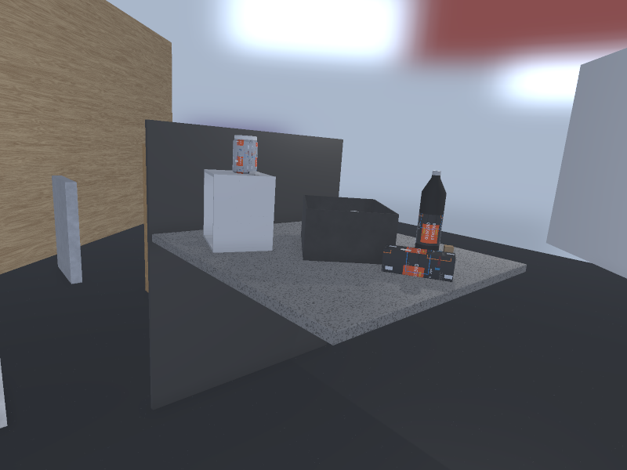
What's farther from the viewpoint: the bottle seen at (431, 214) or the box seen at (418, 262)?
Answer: the bottle
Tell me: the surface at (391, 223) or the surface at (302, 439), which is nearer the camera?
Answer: the surface at (391, 223)
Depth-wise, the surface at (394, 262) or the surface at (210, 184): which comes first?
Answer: the surface at (394, 262)
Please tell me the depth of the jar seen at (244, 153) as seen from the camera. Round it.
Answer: 135 cm
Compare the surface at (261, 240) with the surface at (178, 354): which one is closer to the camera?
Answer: the surface at (261, 240)
